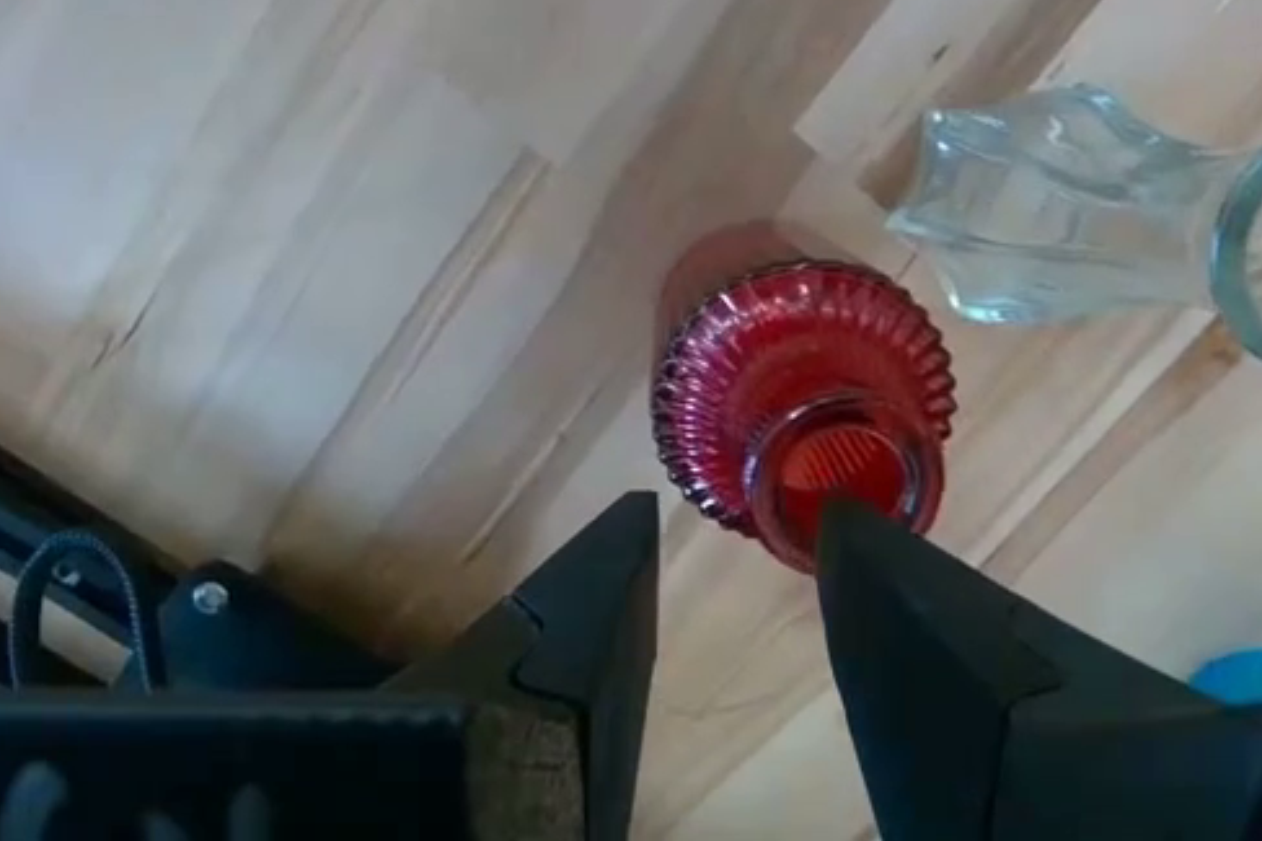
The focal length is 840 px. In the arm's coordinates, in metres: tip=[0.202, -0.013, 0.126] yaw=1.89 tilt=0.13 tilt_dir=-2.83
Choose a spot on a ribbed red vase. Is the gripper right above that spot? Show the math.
Ribbed red vase: at (805, 404)
Spot straight below the gripper: (740, 490)
Error right in the image ≈ 0.010 m
Error up in the image ≈ 0.011 m
Image right, in the arm's axes = (cos(yaw), sin(yaw)) = (cos(1.89), sin(1.89)) = (-0.314, 0.949)
Image up, in the arm's axes = (-sin(yaw), cos(yaw)) = (-0.949, -0.314)
Move = error right * image right + error up * image up = 0.010 * (-0.314, 0.949) + 0.011 * (-0.949, -0.314) = (-0.014, 0.006) m
New position = tip + move = (0.202, -0.013) + (-0.014, 0.006) = (0.188, -0.007) m
Distance to move = sqrt((-0.014)^2 + 0.006^2) = 0.015 m
Lined up (within 0.02 m)? 0.015 < 0.02, so yes
